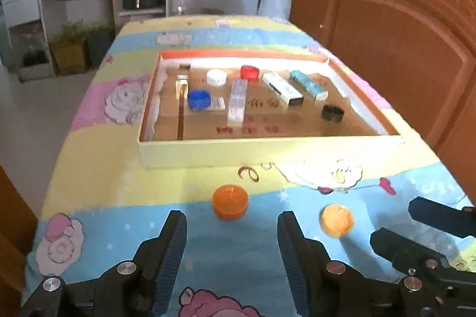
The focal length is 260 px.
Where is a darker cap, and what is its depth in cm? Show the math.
Pixel: (230, 201)
Endpoints: (212, 202), (247, 202)
Apparent size = 247 - 212 = 35 px
True size: about 3.0 cm
Distance from the camera = focal length * true size / apparent size = 260 * 3.0 / 35 = 22.3 cm
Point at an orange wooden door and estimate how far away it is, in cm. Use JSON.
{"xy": [429, 7], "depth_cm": 41.5}
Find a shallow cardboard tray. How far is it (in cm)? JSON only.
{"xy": [264, 151], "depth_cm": 25.7}
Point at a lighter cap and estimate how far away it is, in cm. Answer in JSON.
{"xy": [336, 220], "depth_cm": 21.4}
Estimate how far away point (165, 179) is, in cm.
24.4
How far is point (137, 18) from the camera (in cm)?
141.8
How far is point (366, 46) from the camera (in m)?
0.63
